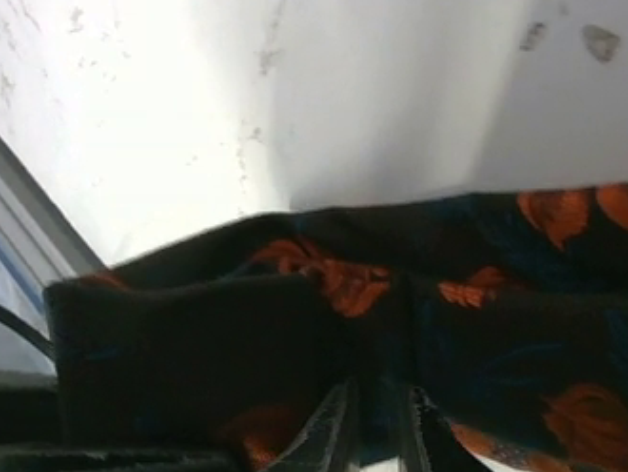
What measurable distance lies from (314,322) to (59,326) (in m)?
0.04

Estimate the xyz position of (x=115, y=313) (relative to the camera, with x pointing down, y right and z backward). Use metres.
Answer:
(0.011, -0.029, -0.112)

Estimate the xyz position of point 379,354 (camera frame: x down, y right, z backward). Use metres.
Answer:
(0.023, 0.013, -0.139)

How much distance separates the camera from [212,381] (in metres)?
0.12

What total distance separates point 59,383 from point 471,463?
0.204 ft

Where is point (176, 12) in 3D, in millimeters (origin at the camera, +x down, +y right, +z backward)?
(-54, -33, -191)

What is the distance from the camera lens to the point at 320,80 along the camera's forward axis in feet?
0.51

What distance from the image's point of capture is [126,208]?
0.26 m

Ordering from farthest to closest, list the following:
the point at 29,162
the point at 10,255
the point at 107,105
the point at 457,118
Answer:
the point at 10,255 → the point at 29,162 → the point at 107,105 → the point at 457,118

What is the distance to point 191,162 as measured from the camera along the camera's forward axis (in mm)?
214

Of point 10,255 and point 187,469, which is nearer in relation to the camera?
point 187,469

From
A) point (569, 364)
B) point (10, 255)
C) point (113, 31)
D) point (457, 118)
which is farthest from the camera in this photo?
point (10, 255)

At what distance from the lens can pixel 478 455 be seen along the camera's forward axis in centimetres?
9.9

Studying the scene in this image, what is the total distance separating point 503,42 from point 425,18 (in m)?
0.02

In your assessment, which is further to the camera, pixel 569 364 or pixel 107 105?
pixel 107 105

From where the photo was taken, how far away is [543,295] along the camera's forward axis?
0.363ft

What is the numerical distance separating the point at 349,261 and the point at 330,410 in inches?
1.50

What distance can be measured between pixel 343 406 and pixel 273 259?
0.142 feet

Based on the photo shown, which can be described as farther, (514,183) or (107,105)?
(107,105)

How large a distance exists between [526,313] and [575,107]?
1.25 inches

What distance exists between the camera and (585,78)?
0.347 feet

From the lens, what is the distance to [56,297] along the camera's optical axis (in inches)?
4.44

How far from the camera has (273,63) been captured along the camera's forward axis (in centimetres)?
16.6
